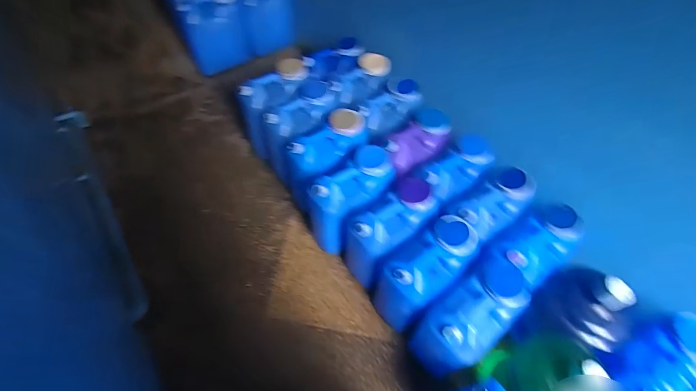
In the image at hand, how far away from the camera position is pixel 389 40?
1609 mm

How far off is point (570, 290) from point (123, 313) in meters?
1.498

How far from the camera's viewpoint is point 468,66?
139.4 centimetres

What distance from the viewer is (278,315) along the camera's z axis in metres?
1.375

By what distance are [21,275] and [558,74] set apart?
1.769m

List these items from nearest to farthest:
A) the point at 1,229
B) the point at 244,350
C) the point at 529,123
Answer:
1. the point at 1,229
2. the point at 529,123
3. the point at 244,350

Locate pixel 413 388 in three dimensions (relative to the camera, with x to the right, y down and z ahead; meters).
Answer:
(0.238, 0.698, 1.262)

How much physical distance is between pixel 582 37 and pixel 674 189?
19.19 inches

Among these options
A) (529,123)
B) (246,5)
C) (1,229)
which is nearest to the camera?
(1,229)

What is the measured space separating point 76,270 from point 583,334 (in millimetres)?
1659

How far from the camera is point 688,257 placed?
0.934 metres

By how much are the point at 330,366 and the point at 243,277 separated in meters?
0.508

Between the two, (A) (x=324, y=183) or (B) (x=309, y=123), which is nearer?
(A) (x=324, y=183)

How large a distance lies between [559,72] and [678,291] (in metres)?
0.750

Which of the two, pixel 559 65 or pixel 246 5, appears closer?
pixel 559 65

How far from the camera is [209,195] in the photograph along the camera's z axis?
5.281 ft

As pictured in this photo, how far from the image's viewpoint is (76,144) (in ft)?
5.300

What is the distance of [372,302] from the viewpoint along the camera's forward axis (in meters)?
1.393

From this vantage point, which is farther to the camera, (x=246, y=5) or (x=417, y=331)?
(x=246, y=5)

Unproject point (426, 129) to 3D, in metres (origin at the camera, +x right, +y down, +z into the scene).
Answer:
(0.326, -0.277, 1.459)

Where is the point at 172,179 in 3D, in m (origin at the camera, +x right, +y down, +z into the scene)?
(-0.804, -0.075, 1.595)

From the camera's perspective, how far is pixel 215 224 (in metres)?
1.544

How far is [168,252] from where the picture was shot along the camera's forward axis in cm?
142.5
